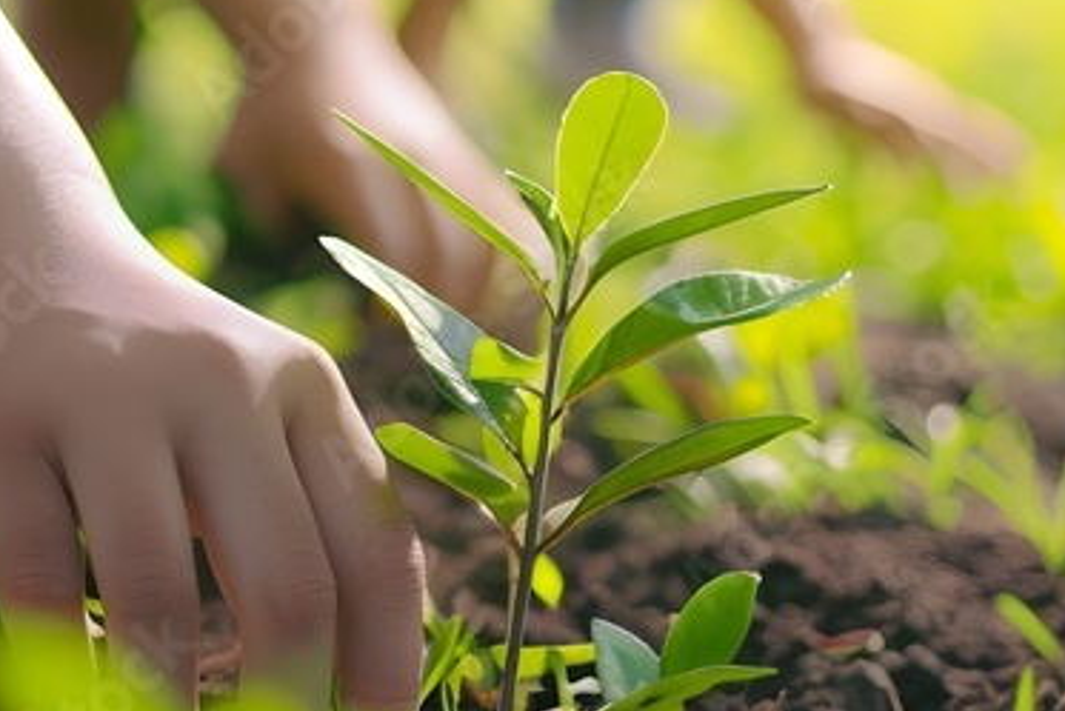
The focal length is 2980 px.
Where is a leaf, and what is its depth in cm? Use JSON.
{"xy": [689, 318], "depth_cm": 61.9}
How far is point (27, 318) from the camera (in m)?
0.63
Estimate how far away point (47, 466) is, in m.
0.64
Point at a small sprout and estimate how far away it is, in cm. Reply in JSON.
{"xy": [572, 372], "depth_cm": 66.1}
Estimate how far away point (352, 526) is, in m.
0.63
